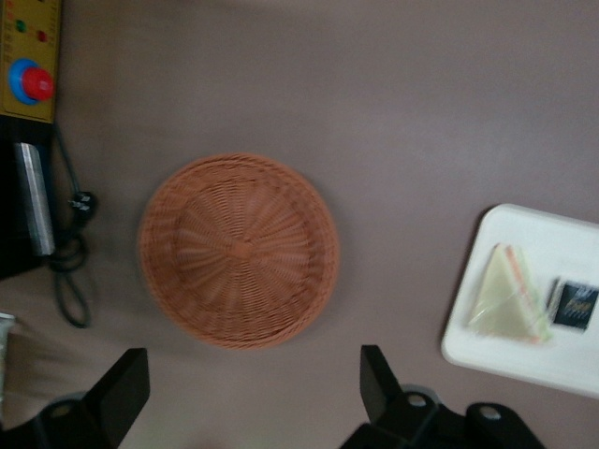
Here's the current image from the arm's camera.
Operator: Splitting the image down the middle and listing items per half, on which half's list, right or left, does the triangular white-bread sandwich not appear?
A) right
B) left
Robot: B
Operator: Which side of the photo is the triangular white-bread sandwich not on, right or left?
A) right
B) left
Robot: B
